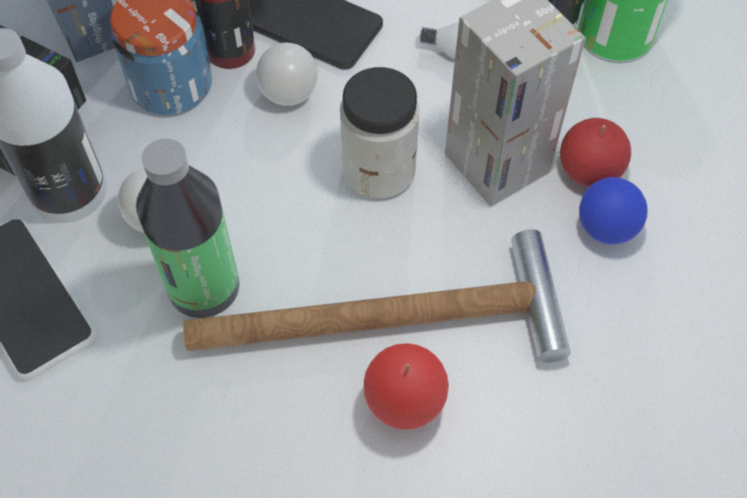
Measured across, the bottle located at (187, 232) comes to 0.058 m.
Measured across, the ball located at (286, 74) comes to 0.055 m.
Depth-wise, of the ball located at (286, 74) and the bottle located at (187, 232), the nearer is the bottle.
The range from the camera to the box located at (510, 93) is 0.753 m.
